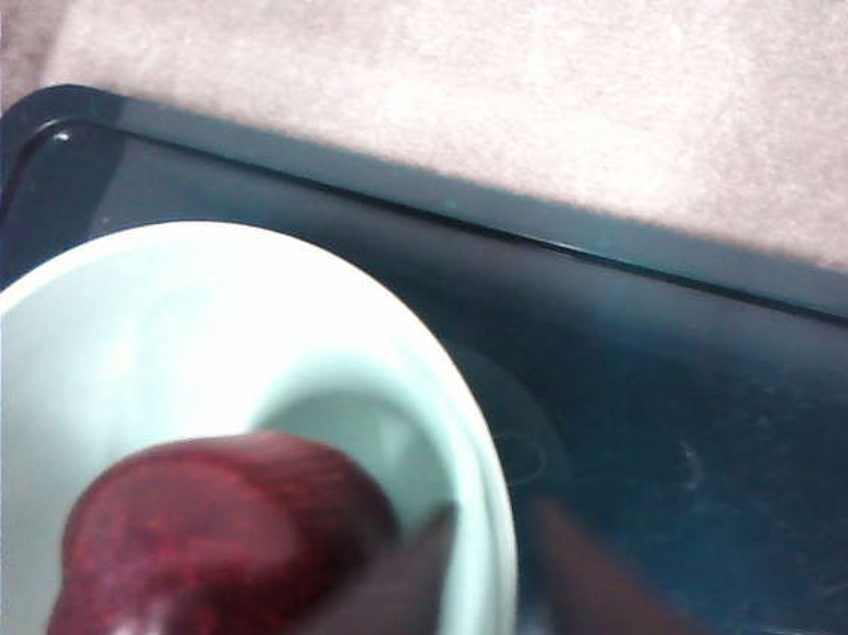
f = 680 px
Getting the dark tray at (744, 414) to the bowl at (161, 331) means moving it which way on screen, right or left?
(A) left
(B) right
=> (A) left
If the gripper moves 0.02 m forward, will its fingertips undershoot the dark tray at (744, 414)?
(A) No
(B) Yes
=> (B) Yes
